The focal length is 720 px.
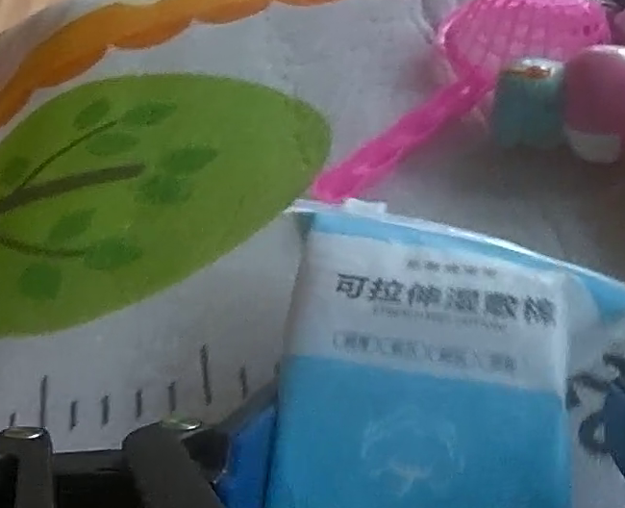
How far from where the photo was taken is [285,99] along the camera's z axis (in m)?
0.280

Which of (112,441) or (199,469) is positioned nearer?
(199,469)

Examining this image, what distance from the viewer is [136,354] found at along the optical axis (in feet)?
0.669

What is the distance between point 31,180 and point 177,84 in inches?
2.92

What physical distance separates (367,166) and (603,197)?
0.263ft

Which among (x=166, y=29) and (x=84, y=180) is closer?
(x=84, y=180)

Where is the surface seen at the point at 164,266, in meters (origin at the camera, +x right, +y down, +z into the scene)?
(-0.047, 0.004, 0.226)

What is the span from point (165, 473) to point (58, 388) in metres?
0.124

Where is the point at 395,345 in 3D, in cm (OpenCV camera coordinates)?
(1.5, 1.7, 13.4)

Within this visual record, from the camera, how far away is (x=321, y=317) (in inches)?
5.43

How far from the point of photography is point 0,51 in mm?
477

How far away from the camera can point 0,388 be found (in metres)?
0.202

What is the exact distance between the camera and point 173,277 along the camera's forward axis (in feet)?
0.731

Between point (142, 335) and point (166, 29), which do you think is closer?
point (142, 335)

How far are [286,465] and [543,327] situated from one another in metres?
0.056

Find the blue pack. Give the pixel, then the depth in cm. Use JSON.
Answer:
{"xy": [431, 350], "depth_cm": 13.2}

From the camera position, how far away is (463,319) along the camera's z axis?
0.136m

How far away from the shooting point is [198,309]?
212mm
